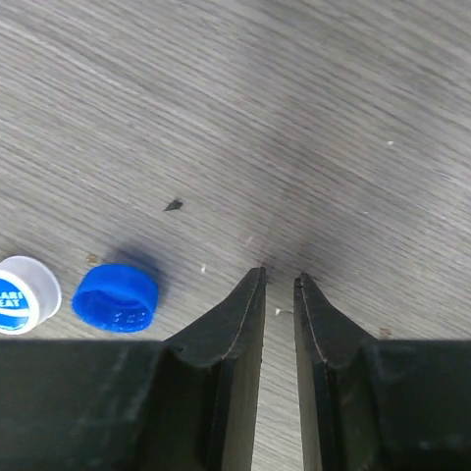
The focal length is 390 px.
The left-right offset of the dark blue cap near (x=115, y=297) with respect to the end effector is 0.06 m to the left.
